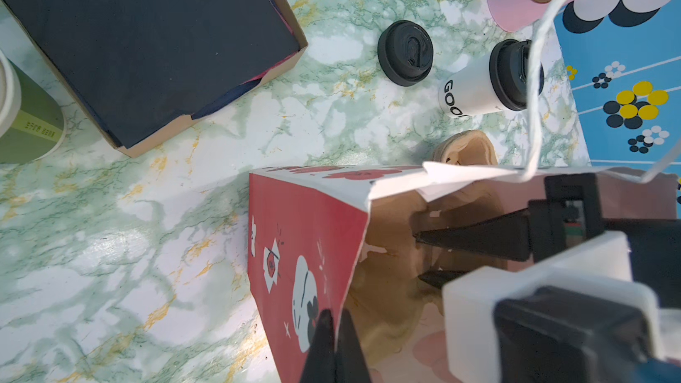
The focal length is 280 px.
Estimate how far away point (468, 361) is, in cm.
9.4
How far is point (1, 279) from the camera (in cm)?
23.8
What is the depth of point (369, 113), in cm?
40.2
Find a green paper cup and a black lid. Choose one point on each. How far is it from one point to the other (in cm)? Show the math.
Green paper cup: pixel (9, 122), depth ≈ 17.4 cm
Black lid: pixel (405, 49), depth ≈ 40.3 cm
Difference across the image ≈ 33.7 cm
Depth difference = 40.3 − 17.4 = 22.9 cm
Straight-line distance = √(difference across the image² + depth difference²) = √(33.7² + 22.9²) = 40.7 cm
